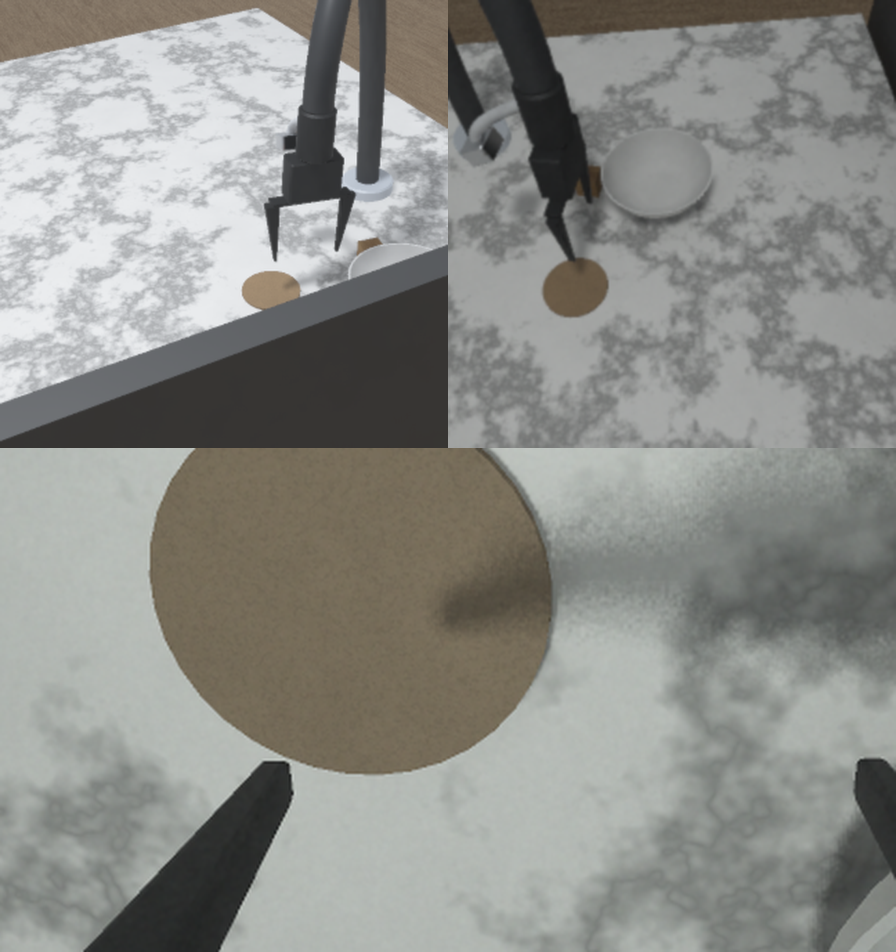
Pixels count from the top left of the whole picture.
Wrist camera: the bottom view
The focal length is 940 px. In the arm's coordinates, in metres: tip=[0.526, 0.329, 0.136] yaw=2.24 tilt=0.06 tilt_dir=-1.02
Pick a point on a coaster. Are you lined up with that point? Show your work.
Coaster: at (350, 581)
Spot straight below the gripper: (587, 631)
Offset right in the image ≈ -0.051 m
Offset up in the image ≈ 0.013 m
Image right, in the arm's axes = (cos(yaw), sin(yaw)) = (cos(2.24), sin(2.24)) = (-0.620, 0.784)
Image up, in the arm's axes = (-sin(yaw), cos(yaw)) = (-0.784, -0.620)
Move = offset right × image right + offset up × image up = -0.051 × (-0.620, 0.784) + 0.013 × (-0.784, -0.620) = (0.021, -0.048) m
Goal = tip + move = (0.526, 0.329) + (0.021, -0.048) = (0.547, 0.281) m
Distance to move = √(0.021² + (-0.048)²) = 0.052 m
Lined up (within 0.02 m)? 0.052 ≥ 0.02, so no
